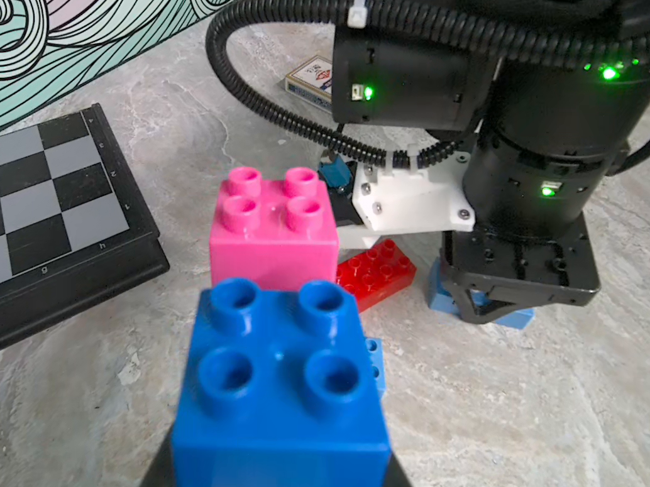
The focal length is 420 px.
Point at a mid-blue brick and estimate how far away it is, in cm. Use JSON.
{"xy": [279, 430], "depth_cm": 6.3}
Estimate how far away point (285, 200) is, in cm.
10.6
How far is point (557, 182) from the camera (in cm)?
19.3
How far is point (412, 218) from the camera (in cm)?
23.1
